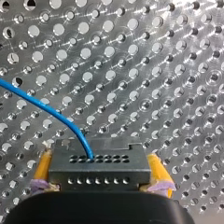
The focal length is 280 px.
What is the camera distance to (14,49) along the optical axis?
0.228 metres

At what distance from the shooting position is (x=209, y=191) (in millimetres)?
297

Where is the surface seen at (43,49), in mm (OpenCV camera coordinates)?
(-57, -51, 231)

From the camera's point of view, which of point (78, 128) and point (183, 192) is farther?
point (183, 192)

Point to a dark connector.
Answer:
(95,168)

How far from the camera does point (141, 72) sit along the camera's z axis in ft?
0.809

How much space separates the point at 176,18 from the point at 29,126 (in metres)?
0.156

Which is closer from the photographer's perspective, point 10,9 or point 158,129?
point 10,9

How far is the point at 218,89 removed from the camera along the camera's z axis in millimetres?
260

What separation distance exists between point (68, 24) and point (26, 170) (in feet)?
0.461

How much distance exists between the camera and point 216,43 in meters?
0.246

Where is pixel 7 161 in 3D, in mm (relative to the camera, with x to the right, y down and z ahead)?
(-99, 47, 261)

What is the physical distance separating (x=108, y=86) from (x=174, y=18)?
0.251 feet

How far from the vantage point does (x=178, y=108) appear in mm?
263

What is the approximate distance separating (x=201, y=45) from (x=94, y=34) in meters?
0.091

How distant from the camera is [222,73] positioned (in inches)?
10.05

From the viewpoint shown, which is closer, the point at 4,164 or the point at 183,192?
the point at 4,164

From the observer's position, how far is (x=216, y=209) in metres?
0.306
